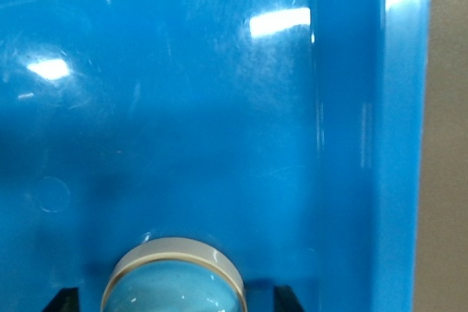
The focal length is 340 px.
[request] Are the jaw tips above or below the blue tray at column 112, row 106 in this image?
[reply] below
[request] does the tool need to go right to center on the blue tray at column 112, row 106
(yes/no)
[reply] no
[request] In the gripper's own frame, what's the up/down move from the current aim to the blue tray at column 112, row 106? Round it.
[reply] up by 9 centimetres
